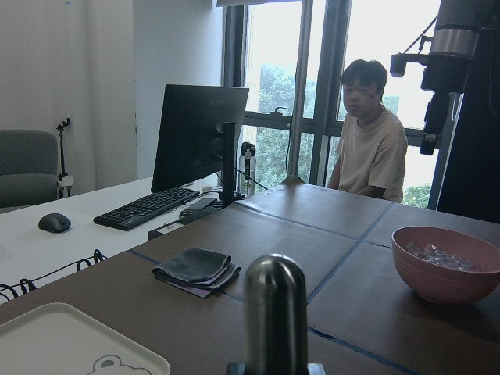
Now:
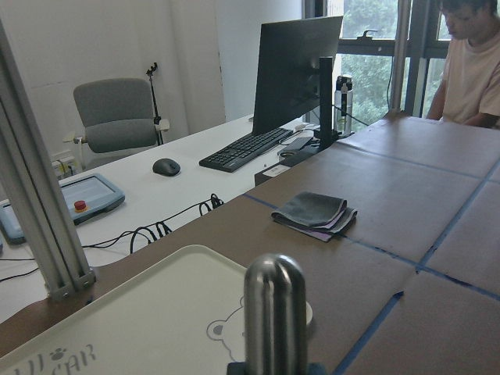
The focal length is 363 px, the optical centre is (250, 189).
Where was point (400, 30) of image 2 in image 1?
[296, 105]
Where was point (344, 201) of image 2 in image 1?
[229, 256]
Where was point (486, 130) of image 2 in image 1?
[368, 198]
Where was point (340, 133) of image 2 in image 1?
[243, 196]
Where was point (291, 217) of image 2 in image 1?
[173, 273]
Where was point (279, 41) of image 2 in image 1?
[183, 102]
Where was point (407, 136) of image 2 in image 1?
[300, 200]
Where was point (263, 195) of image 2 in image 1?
[149, 251]
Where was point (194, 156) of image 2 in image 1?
[89, 213]
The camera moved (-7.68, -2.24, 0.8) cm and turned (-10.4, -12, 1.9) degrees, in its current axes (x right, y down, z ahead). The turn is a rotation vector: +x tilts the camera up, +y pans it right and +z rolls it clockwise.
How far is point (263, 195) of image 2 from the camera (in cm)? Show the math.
In image 1: (149, 251)
Lens distortion: small
Without the rotation = (149, 251) rotated by (10.4, 12, -1.9) degrees = (229, 185)
Shift in x = 229 - 263 = -34 px
Pixels from centre = 229 - 250 = -21 px
Depth = (focal length · move right - pixels from centre · move ahead) / shift = (363 · (-7.68) - (-21) · 0.8) / (-34) = (-2787.84 - (-16.8)) / (-34) = -2771.04 / (-34) = 81.5 cm
